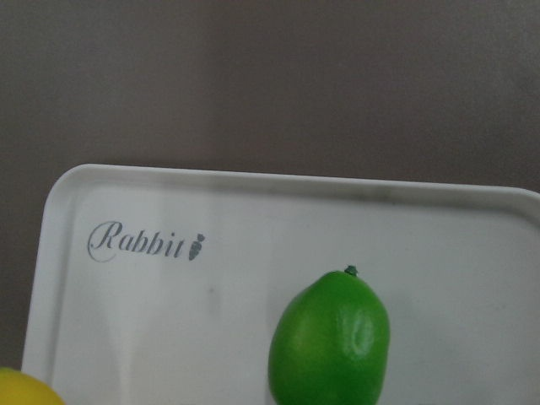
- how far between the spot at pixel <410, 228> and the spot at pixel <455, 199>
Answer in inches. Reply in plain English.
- The spot at pixel <410, 228> and the spot at pixel <455, 199> are 1.0 inches apart.
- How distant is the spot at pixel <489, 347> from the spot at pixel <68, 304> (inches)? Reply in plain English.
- Taking depth into account, the spot at pixel <68, 304> and the spot at pixel <489, 347> are 10.0 inches apart.
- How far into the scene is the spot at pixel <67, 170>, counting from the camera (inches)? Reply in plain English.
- The depth of the spot at pixel <67, 170> is 10.9 inches.
